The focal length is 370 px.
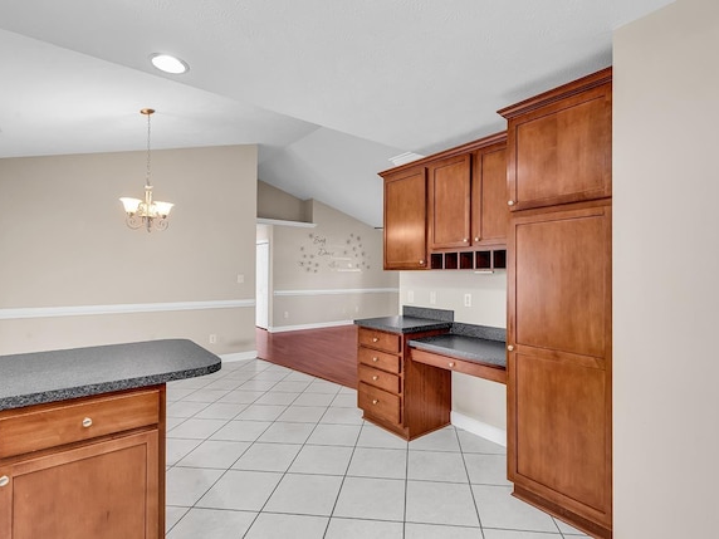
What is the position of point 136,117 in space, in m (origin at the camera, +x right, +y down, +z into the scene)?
(-2.32, -1.59, 3.98)

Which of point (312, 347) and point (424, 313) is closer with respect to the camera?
point (424, 313)

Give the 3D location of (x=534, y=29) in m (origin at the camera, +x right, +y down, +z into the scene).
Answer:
(0.77, -1.05, 1.60)

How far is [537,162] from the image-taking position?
2025mm

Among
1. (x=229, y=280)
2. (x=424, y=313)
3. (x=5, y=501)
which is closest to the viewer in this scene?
(x=5, y=501)

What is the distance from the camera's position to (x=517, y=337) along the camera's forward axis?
2.14 m

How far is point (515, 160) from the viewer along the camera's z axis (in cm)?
214

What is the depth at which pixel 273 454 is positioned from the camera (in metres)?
2.76

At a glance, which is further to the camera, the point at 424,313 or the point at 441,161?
the point at 424,313

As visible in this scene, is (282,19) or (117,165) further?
(117,165)

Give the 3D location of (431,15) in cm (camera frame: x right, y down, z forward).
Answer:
(30, -105, 153)

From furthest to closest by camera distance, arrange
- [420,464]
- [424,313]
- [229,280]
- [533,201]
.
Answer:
[229,280]
[424,313]
[420,464]
[533,201]

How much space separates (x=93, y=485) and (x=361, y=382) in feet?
7.15

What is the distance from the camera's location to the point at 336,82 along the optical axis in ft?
6.92

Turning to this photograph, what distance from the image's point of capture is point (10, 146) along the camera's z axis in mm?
4005

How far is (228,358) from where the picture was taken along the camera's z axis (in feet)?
18.2

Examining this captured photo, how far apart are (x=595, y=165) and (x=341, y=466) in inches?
94.1

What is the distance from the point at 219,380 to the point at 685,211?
470 centimetres

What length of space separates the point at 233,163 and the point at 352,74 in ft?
13.2

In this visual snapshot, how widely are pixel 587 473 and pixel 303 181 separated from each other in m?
6.83

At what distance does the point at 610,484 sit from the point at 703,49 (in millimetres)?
1889

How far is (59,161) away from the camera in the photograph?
4551 millimetres

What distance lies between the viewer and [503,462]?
2548 millimetres
